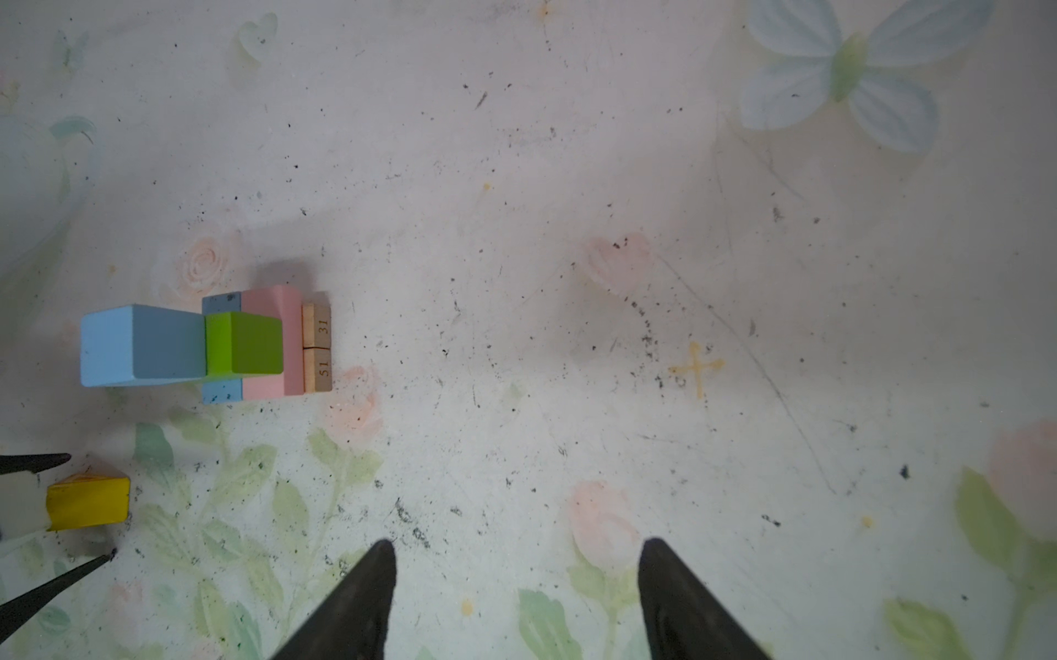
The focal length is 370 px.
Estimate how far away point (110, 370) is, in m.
0.15
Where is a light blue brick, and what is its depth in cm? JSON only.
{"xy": [222, 390], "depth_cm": 21.4}
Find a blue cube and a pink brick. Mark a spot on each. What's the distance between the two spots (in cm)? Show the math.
Blue cube: pixel (141, 345), depth: about 15.6 cm
Pink brick: pixel (277, 301), depth: about 21.0 cm
Offset across the image: about 3.2 cm
Depth offset = 21.0 - 15.6 = 5.4 cm
Distance = sqrt(offset across the image^2 + depth offset^2) = sqrt(3.2^2 + 5.4^2) = 6.3 cm
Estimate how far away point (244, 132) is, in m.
0.26
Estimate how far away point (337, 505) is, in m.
0.23
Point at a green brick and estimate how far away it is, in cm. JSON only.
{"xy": [244, 337], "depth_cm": 18.6}
